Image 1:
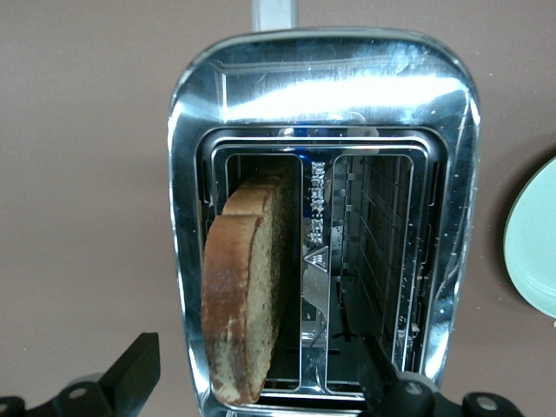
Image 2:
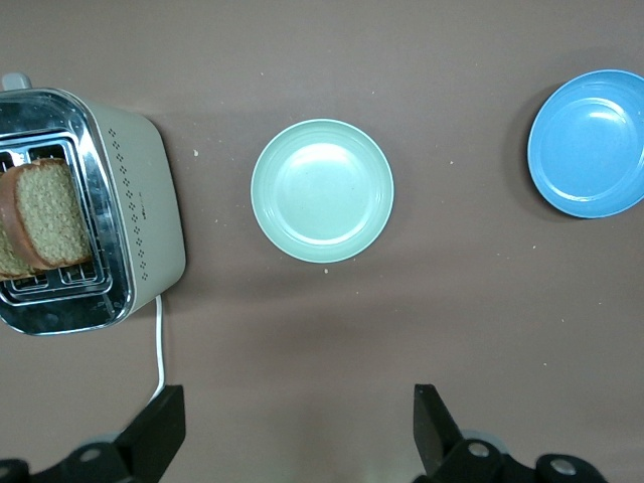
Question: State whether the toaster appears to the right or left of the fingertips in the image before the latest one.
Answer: right

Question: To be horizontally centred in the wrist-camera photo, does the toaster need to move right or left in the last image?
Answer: right

